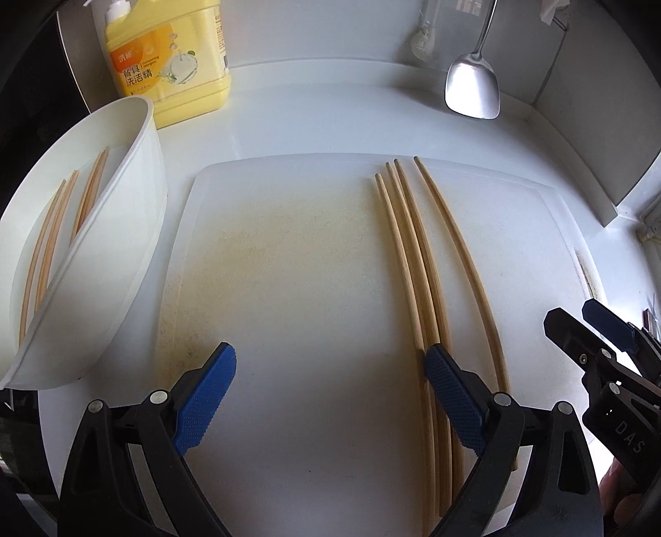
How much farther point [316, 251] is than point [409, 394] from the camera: 0.03 m.
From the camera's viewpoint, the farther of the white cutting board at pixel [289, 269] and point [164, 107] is point [164, 107].
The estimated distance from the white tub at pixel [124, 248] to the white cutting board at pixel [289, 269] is 0.10 m.
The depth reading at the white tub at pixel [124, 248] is 0.11 m.
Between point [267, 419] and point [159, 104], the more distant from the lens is point [159, 104].
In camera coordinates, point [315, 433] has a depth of 0.10 m.
